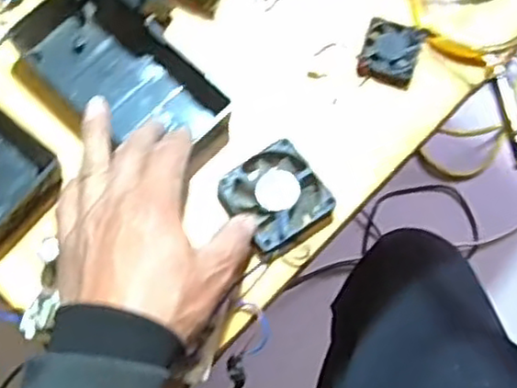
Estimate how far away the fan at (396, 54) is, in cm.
46.9
